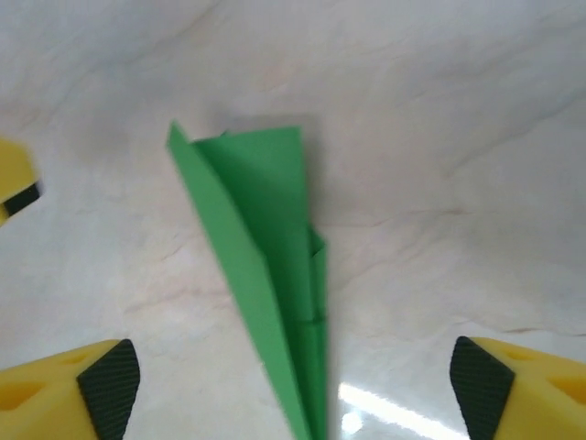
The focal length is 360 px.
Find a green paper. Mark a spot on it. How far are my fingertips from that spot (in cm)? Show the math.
Where the fingertips would meet: pixel (294, 357), depth ~ 9.3 cm
Green paper: pixel (243, 179), depth ~ 20.0 cm
Ahead = object depth - fingertip depth = 20.0 - 9.3 = 10.7 cm
Right of the fingertips ~ -2.7 cm
Down from the fingertips ~ -5.8 cm
Straight-line distance = sqrt(ahead**2 + right**2 + down**2) = sqrt(10.7**2 + (-2.7)**2 + (-5.8)**2) = 12.5 cm
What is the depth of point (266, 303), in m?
0.179
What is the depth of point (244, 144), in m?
0.199
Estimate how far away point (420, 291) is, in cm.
16.5
